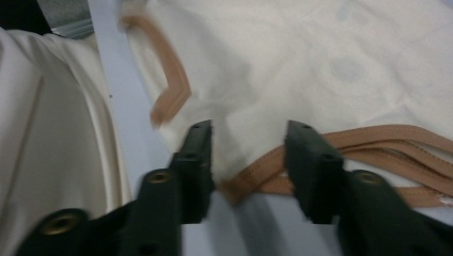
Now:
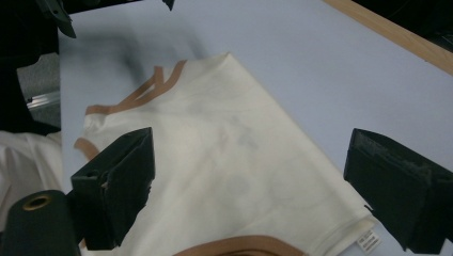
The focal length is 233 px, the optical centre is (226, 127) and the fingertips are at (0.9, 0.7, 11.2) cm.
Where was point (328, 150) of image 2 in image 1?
out of view
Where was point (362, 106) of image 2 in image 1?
out of view
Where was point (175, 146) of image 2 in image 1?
[249, 25]
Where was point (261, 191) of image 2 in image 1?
[384, 75]
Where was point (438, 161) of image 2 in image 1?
out of view
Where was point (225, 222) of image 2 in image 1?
[341, 111]
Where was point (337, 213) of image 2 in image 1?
out of view
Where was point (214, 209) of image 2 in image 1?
[321, 97]
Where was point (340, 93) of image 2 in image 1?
out of view
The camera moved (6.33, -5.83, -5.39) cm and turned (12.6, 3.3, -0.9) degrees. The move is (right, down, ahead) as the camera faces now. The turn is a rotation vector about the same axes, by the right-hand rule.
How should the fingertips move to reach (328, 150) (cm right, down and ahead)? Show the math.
In image 1: out of view, so can't triangulate
Depth ≈ 24.5 cm
Right of the camera = (x - centre x) · depth / focal length = (328 - 226) · 24.5 / 233 = 10.7 cm
Down from the camera = (y - centre y) · depth / focal length = (150 - 127) · 24.5 / 233 = 2.4 cm
From the fingertips = (right, down, depth) - fingertips = (10.7, 2.4, 24.5) - (0.9, 0.7, 11.2) = (9.8, 1.7, 13.3) cm
Between the fingers? no
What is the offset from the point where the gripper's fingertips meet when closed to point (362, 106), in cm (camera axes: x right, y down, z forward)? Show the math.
In image 1: out of view, so can't triangulate
Depth ≈ 28.6 cm
Right of the camera ≈ 16.9 cm
Down from the camera ≈ -2.7 cm
From the fingertips = (right, down, depth) - fingertips = (16.9, -2.7, 28.6) - (0.9, 0.7, 11.2) = (16.0, -3.4, 17.4) cm
Between the fingers? no
